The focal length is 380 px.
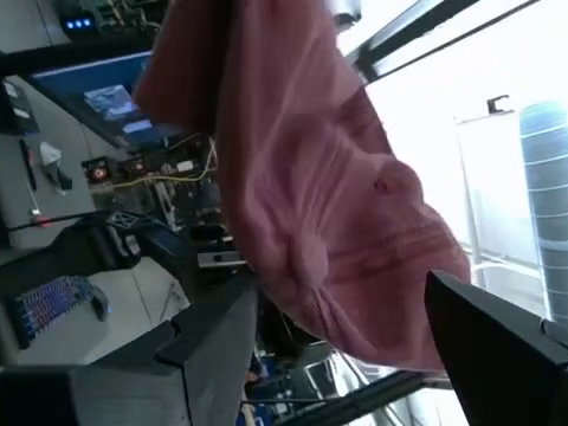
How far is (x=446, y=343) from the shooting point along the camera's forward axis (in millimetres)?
91

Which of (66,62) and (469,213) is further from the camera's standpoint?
(469,213)

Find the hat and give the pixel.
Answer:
(314, 201)

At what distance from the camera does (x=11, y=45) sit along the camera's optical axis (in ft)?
12.57

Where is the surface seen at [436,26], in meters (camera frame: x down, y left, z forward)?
(-0.691, -0.565, 1.388)

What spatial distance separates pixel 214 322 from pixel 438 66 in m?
3.02

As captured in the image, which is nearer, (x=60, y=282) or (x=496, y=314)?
(x=496, y=314)

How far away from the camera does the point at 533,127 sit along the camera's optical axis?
1.51 meters

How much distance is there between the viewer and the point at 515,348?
0.213 feet

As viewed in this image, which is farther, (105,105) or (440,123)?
(440,123)

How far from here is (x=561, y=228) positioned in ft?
5.03

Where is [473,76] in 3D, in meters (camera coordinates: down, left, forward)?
(-0.876, -1.218, 2.383)

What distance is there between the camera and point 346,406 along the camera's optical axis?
0.62 m

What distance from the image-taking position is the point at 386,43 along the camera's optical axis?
175.4cm

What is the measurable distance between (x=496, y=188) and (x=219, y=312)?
2788mm

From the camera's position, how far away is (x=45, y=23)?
502.6 centimetres

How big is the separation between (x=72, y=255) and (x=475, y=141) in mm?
2598

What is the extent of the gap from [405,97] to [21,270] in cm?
312.9
